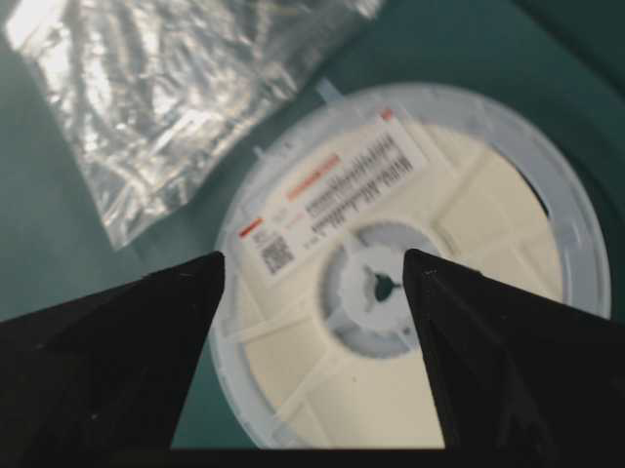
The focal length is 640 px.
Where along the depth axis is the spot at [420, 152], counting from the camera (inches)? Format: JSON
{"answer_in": 10.4}
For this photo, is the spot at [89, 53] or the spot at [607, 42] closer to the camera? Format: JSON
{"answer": "spot at [607, 42]"}
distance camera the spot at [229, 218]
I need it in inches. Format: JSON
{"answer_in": 12.0}
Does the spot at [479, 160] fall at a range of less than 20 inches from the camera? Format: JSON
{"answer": true}
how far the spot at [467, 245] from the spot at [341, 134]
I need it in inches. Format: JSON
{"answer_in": 3.1}
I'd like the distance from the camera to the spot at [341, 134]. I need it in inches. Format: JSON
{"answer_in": 11.2}
